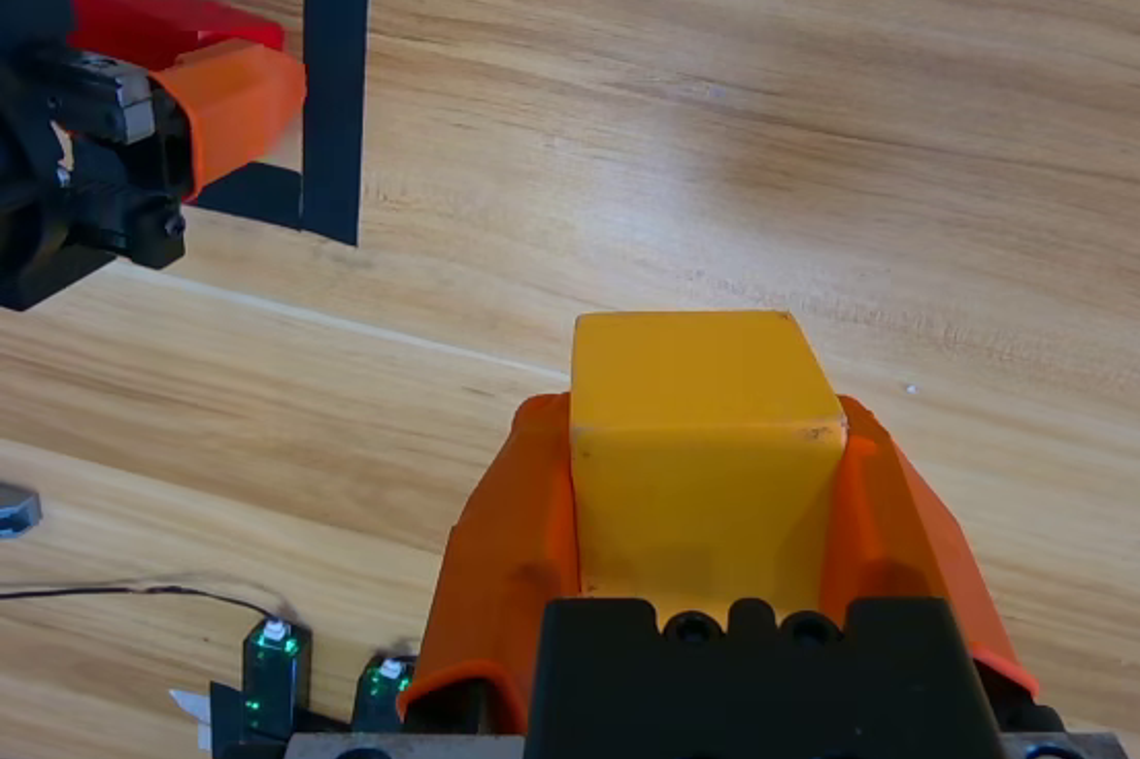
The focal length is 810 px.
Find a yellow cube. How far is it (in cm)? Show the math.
Pixel: (708, 413)
Opposite edges: (572, 467), (835, 467)
Size in pixels = 835 - 572 = 263 px
Actual size ≈ 3.9 cm
Depth = focal length * actual size / size in pixels = 810 * 3.9 / 263 = 12.0 cm
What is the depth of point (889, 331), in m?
0.252
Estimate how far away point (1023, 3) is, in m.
0.208
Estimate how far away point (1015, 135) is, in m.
0.222
